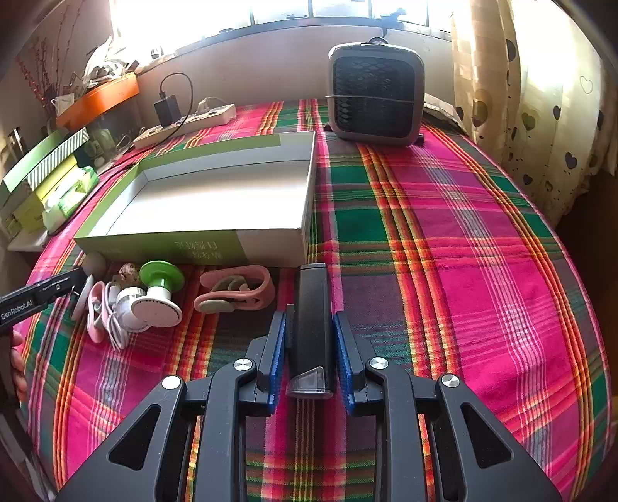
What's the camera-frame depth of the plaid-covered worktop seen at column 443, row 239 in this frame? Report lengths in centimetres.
about 16.0cm
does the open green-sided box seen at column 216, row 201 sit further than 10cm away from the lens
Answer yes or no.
yes
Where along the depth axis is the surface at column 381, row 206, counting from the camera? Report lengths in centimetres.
about 18.8cm
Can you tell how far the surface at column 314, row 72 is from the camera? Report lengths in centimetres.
about 43.2cm
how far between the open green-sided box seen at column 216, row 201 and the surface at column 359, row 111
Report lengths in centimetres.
about 19.0cm
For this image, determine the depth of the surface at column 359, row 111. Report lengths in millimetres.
about 234mm
